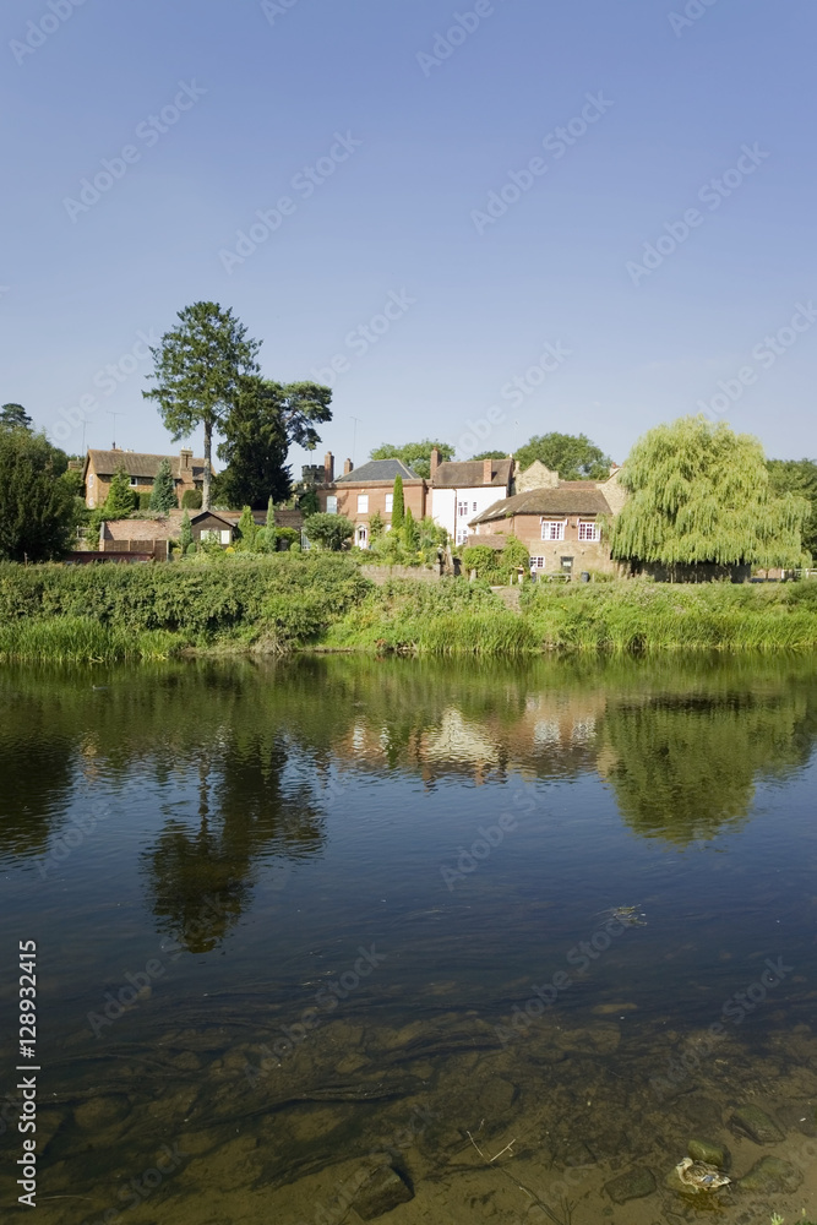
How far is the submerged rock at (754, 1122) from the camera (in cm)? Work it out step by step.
Endpoints: (737, 1108), (778, 1142)
Actual size ≈ 37.1 cm
Size in pixels = √((778 - 737)² + (1142 - 1108)²) = 53 px
Focal length ≈ 820 px
Distance from the camera = focal length · actual size / size in pixels = 820 · 37.1 / 53 = 574.0 cm
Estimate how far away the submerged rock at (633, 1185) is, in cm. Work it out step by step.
Endpoints: (609, 1196), (654, 1174)
Actual size ≈ 31.7 cm
Size in pixels = √((654 - 609)² + (1196 - 1174)²) = 50 px
Distance from the camera = focal length · actual size / size in pixels = 820 · 31.7 / 50 = 519.9 cm
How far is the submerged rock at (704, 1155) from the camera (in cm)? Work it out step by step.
Endpoints: (687, 1147), (725, 1158)
Actual size ≈ 26.4 cm
Size in pixels = √((725 - 687)² + (1158 - 1147)²) = 40 px
Distance from the camera = focal length · actual size / size in pixels = 820 · 26.4 / 40 = 541.2 cm
